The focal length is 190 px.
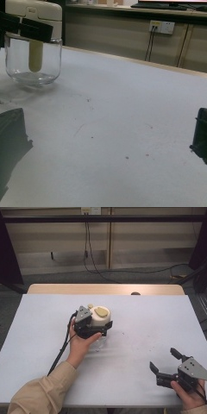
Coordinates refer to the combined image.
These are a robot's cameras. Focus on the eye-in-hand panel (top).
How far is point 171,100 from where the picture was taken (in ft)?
0.998

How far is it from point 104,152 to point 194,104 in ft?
0.580

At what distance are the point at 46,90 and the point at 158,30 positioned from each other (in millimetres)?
1314

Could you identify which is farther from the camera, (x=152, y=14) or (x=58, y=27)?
(x=152, y=14)

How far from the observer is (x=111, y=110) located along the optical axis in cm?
26.7

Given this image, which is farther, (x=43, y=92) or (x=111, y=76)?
(x=111, y=76)

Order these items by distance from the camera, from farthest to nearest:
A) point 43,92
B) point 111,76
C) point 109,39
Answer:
point 109,39 → point 111,76 → point 43,92

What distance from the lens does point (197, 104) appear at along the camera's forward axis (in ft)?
0.970

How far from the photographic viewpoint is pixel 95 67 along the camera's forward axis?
41.6 centimetres

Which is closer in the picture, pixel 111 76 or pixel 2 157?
pixel 2 157

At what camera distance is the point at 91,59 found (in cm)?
45.8

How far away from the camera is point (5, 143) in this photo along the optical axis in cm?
7.1

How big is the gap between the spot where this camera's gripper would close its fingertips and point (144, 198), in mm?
88

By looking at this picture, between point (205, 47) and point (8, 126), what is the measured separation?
1.546m

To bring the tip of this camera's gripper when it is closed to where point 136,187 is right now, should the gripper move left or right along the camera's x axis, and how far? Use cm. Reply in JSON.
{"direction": "right", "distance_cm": 2.6}

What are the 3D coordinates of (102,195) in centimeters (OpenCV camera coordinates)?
(-0.1, 7.6, 15.4)

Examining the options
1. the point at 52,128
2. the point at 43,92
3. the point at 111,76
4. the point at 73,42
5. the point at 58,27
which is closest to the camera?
the point at 52,128

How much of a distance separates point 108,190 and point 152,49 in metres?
1.481

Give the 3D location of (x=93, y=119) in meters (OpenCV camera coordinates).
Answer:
(-0.013, 0.021, 0.247)

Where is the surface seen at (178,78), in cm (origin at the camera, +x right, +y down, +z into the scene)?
(15.0, -5.0, 38.6)

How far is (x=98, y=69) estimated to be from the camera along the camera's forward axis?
0.407 meters

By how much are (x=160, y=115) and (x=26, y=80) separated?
20.7 cm

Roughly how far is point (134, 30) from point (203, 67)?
1.935ft

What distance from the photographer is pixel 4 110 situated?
0.251 metres

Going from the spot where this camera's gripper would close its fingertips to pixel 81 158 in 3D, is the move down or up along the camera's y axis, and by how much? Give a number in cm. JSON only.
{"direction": "down", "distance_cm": 4.9}

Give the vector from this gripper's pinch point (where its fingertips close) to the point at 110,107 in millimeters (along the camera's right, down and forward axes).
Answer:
(8, -1, 162)

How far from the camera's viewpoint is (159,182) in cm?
16.9
